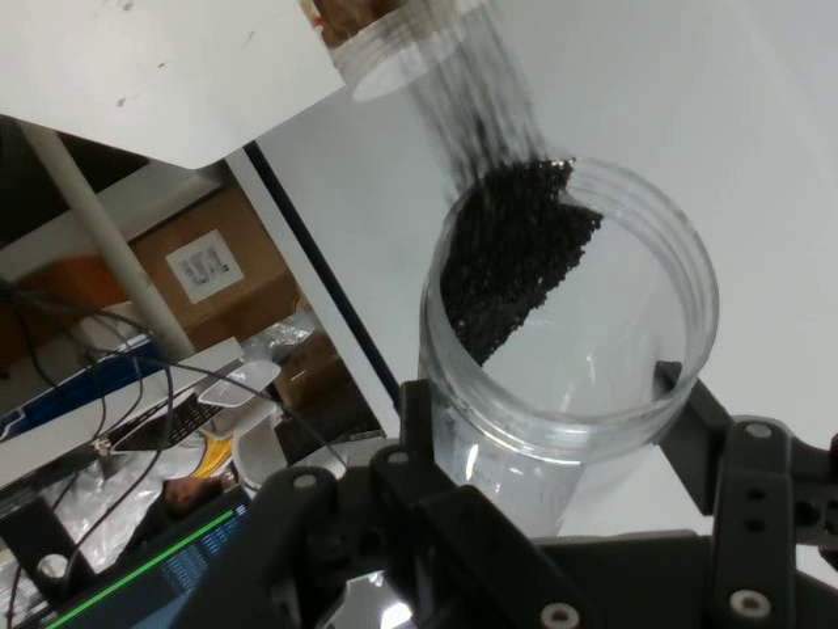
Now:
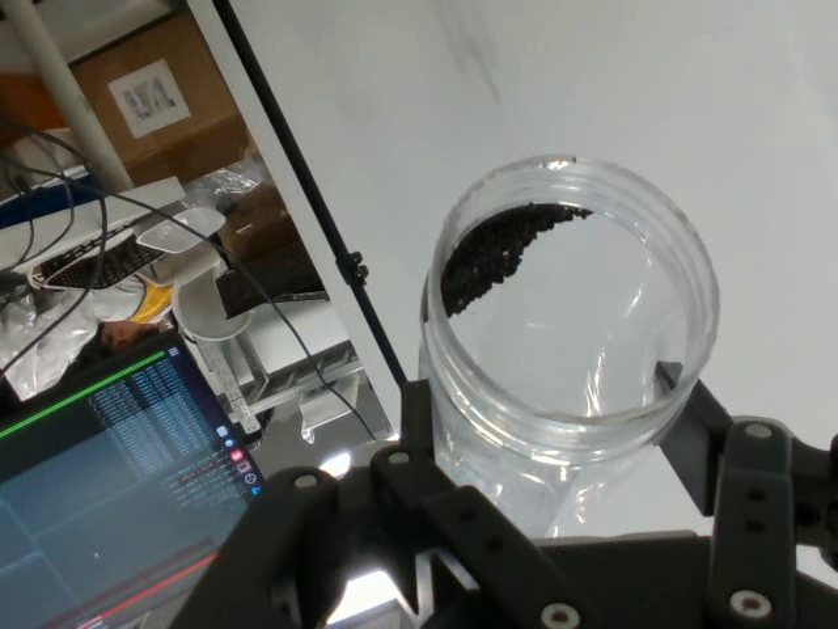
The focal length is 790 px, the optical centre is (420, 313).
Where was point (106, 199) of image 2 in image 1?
[171, 368]
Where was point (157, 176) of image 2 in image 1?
[216, 339]
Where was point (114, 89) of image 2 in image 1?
[171, 261]
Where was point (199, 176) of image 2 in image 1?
[255, 332]
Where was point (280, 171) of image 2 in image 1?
[331, 320]
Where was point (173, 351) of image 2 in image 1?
[241, 510]
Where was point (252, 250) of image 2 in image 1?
[306, 397]
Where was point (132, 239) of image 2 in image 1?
[193, 397]
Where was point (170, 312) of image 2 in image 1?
[231, 463]
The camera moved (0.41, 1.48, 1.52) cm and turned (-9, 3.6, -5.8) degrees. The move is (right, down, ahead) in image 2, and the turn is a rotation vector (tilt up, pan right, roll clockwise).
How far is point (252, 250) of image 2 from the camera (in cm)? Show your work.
Same point in image 1: (306, 397)
Lens distortion: small
Without the rotation = (306, 397) rotated by (9, -3.6, 5.8) degrees = (254, 258)
Shift in y = 258 - 250 = 8 px, too small to triangulate
Depth by eye ≈ 191.2 cm
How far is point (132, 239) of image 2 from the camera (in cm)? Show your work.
Same point in image 1: (193, 397)
Lens distortion: small
Without the rotation = (193, 397) rotated by (9, -3.6, 5.8) degrees = (138, 247)
Shift in y = 247 - 239 = 8 px, too small to triangulate
Depth by eye ≈ 169.4 cm
